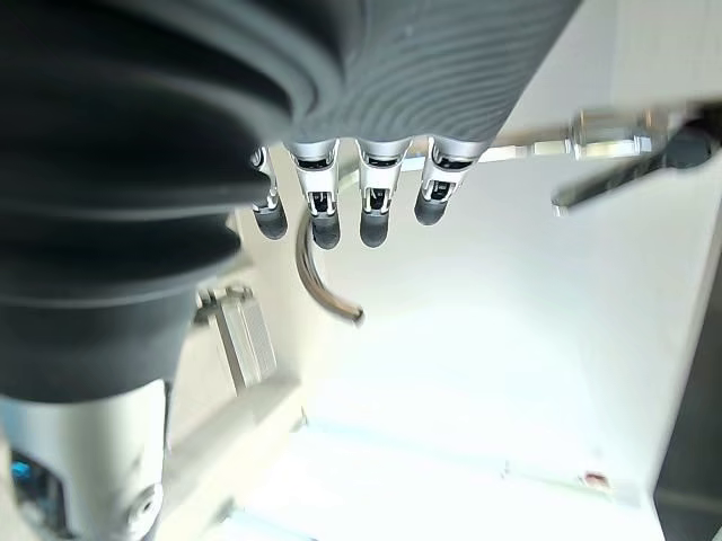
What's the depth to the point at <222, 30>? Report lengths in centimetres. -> 4.0 cm
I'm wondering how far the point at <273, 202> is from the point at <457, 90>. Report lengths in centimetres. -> 14.8 cm
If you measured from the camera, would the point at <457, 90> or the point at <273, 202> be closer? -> The point at <457, 90>
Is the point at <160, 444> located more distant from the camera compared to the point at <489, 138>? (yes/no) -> No
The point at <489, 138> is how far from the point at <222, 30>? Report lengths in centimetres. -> 7.3 cm
